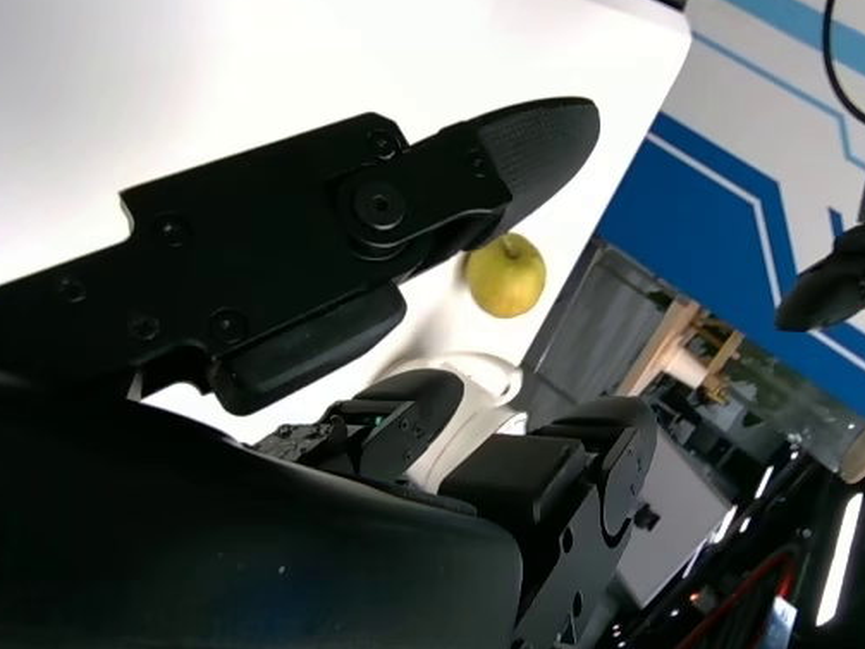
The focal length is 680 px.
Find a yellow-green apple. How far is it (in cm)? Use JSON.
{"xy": [506, 276], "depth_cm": 48.0}
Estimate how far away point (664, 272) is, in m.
1.271
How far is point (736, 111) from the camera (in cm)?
115.2
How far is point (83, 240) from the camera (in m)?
0.249
